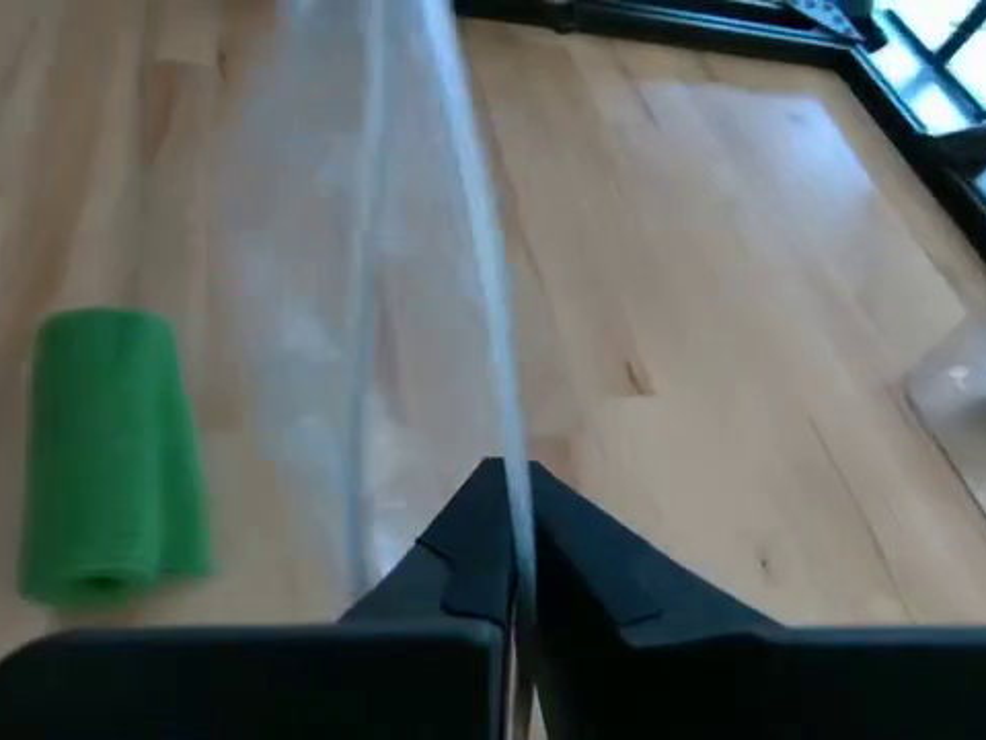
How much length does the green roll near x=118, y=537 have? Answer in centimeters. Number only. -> 10.7
